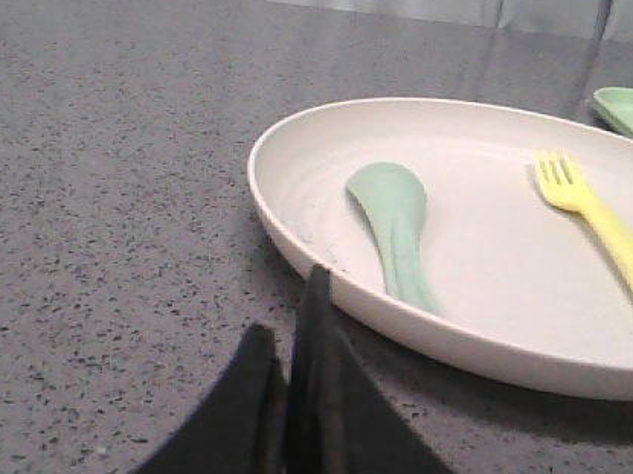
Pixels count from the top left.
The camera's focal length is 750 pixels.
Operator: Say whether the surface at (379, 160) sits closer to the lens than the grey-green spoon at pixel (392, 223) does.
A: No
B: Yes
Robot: A
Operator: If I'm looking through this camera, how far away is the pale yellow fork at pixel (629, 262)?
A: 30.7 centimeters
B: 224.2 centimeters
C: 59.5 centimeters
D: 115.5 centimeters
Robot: A
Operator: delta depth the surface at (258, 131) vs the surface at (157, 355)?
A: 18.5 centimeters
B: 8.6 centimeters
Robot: A
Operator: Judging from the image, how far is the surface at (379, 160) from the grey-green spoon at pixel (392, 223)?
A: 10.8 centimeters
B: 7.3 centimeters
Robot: B
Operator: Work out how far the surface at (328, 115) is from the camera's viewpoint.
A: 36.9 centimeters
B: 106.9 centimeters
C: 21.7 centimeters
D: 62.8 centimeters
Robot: A
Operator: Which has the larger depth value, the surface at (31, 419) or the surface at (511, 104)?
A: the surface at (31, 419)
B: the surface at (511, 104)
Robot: B
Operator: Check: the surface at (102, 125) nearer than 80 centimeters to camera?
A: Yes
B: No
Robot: A
